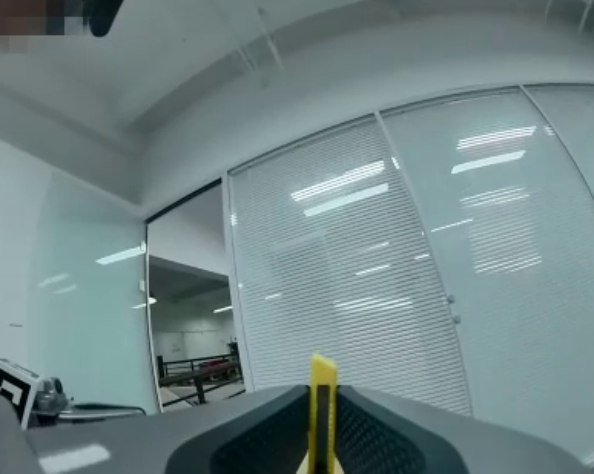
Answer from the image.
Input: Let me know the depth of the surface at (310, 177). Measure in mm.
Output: ~1483 millimeters
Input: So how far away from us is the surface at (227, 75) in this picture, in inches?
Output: ~86.7 inches
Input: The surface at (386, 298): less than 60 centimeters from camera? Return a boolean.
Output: false
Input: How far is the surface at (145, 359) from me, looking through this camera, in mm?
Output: ~1563 millimeters
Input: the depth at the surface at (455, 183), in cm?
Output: ~111.2 centimeters
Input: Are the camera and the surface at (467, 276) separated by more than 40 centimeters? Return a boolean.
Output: true
